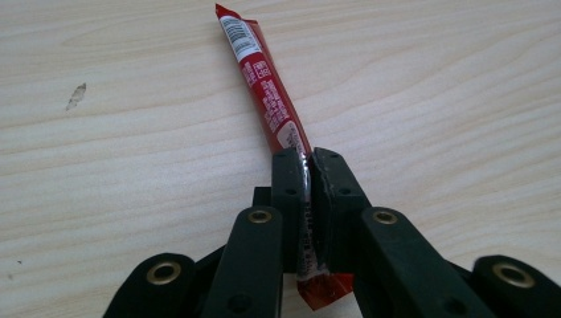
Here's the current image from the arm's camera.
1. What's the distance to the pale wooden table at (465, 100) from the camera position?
I'd say 14.7 centimeters.
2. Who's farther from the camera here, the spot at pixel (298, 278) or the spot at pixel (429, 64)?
The spot at pixel (429, 64) is the farther one.
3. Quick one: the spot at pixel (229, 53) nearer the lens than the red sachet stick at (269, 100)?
no
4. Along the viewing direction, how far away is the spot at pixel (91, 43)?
15.7 centimeters from the camera.
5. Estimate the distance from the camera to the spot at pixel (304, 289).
About 8.6 centimeters from the camera.
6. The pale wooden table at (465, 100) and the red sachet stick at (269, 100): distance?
I'd say 10.6 centimeters.
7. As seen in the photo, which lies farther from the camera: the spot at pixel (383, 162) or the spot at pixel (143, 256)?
I think the spot at pixel (383, 162).
